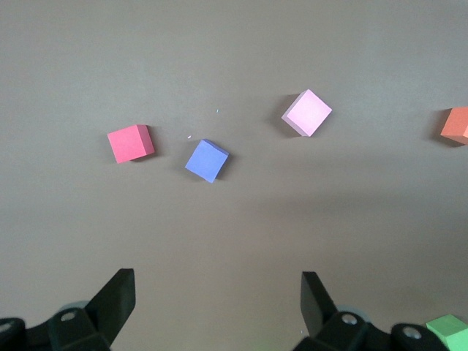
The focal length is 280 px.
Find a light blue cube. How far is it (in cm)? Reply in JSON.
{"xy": [208, 157], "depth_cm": 53.3}
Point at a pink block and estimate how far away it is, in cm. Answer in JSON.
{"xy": [308, 111], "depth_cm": 52.5}
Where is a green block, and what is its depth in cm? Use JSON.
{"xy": [447, 327], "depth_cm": 62.7}
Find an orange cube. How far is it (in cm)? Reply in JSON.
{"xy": [455, 128], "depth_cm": 55.6}
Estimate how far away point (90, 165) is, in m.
0.596
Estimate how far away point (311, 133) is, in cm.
53.1
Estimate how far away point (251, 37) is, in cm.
55.8
